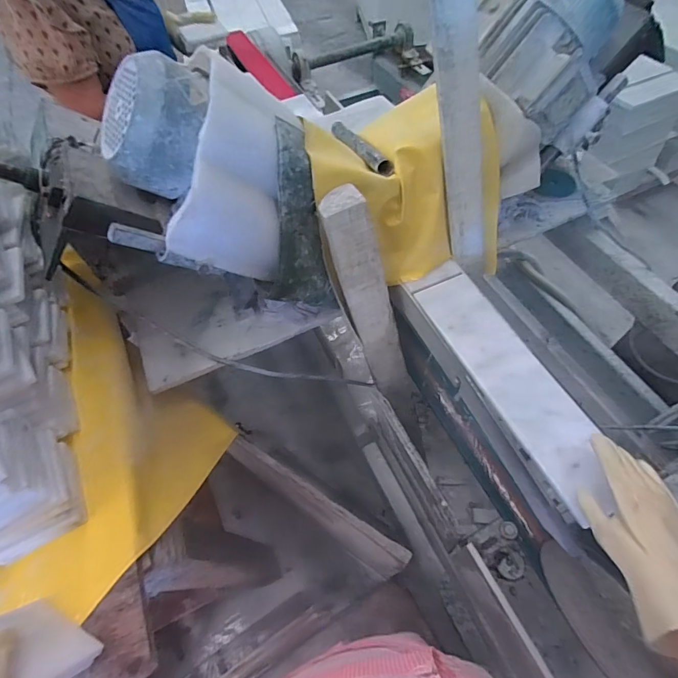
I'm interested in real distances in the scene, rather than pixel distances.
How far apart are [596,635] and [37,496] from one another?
82.4 centimetres

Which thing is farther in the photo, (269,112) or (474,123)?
(474,123)

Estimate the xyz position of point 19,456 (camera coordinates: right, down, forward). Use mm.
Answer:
(-350, 129, 438)

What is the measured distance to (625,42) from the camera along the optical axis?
2.096ft

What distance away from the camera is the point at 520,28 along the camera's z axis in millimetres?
595

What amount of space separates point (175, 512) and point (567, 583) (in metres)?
0.646

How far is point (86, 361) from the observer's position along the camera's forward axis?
666 mm

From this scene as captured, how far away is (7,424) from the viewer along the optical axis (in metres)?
0.449

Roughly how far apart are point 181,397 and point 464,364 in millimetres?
549

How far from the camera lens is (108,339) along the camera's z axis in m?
0.702

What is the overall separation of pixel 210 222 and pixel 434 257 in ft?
1.288

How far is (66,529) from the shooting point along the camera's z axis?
496 mm

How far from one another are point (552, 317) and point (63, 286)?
56.06 inches

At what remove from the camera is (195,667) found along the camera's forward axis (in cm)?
102.3

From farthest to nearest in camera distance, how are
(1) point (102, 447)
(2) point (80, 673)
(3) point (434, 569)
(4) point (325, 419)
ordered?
(4) point (325, 419), (3) point (434, 569), (1) point (102, 447), (2) point (80, 673)

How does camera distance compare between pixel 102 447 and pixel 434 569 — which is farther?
pixel 434 569

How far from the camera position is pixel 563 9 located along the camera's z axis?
22.36 inches

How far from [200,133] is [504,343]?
1.658 ft

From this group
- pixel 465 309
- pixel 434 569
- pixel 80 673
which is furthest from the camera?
pixel 434 569

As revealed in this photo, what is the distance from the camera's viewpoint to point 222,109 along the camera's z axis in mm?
475

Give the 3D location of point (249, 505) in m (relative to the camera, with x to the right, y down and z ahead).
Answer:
(-0.286, 0.533, 1.278)

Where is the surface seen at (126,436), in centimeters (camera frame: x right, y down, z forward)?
(-30.4, 13.9, 57.2)

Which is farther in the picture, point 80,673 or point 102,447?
point 102,447
